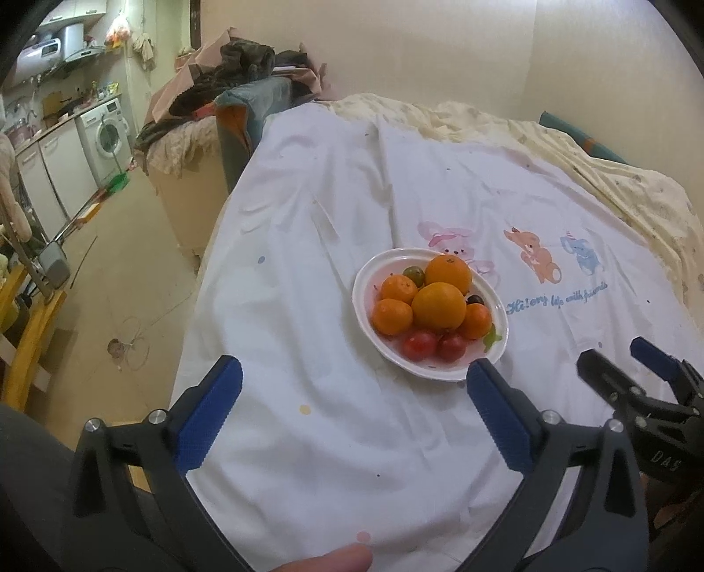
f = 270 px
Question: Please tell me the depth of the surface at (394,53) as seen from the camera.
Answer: 43.2 inches

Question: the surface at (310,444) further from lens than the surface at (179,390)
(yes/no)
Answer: no

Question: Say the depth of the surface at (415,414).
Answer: 9.1 inches

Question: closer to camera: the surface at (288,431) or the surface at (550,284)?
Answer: the surface at (288,431)

